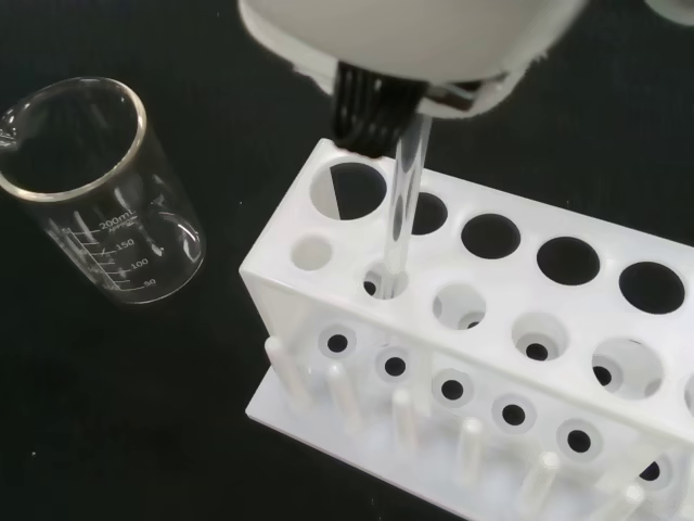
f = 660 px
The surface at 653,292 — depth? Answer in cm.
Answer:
approx. 32.8cm
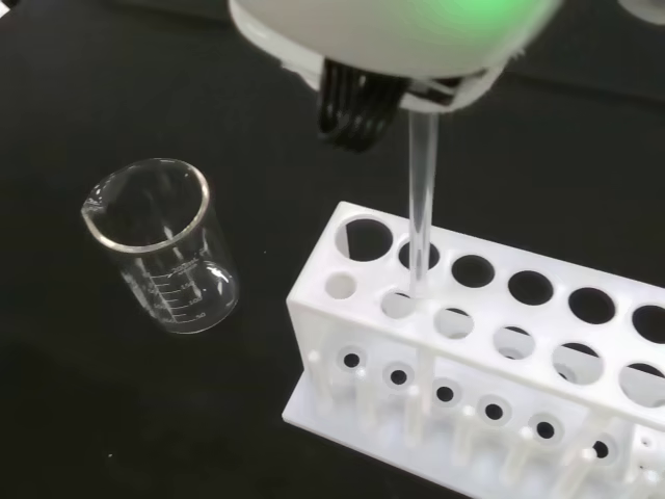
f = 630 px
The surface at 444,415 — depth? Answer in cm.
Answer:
approx. 36.7cm
